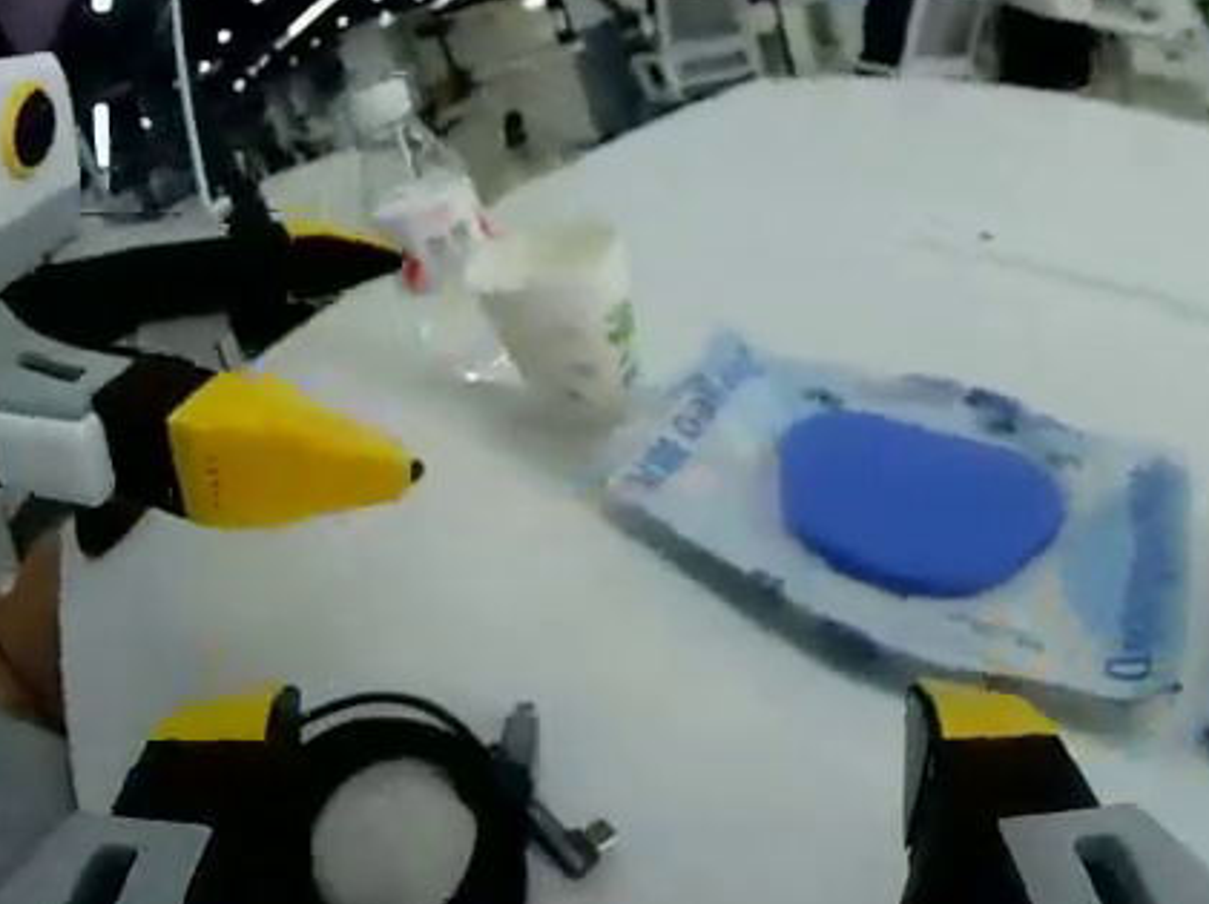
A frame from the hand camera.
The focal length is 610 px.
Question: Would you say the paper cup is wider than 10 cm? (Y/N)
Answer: N.

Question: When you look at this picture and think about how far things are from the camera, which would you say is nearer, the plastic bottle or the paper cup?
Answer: The paper cup sits closer.

